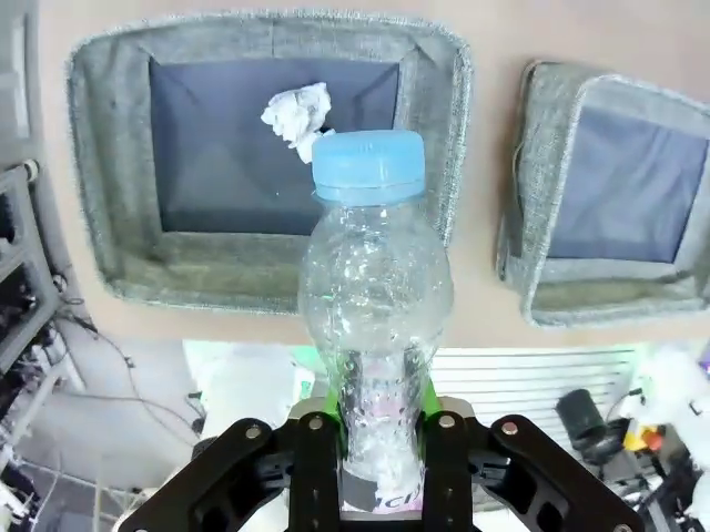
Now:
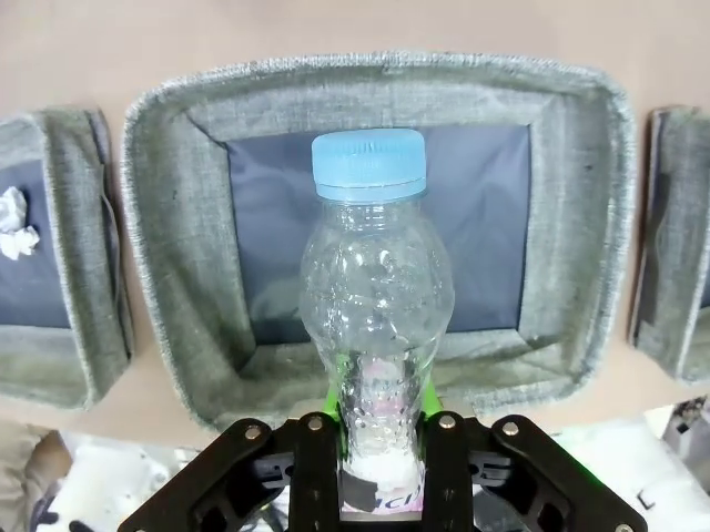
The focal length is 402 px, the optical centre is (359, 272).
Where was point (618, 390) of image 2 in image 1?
[702, 317]
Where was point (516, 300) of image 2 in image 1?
[676, 245]
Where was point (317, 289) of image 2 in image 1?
moved
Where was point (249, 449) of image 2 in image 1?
on the gripper
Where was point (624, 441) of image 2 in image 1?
[677, 363]
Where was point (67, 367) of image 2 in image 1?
hidden
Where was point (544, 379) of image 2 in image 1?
[692, 298]
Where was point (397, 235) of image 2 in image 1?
moved
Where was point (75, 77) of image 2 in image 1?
out of view
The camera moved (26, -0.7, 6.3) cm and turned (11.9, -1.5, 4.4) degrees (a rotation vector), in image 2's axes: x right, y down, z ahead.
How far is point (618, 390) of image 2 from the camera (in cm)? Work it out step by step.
In image 1: (702, 317)
Lens distortion: too large to triangulate
Depth ≈ 34.0 cm
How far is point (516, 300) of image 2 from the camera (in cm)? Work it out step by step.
In image 1: (676, 245)
Lens distortion: too large to triangulate
Depth ≈ 29.8 cm
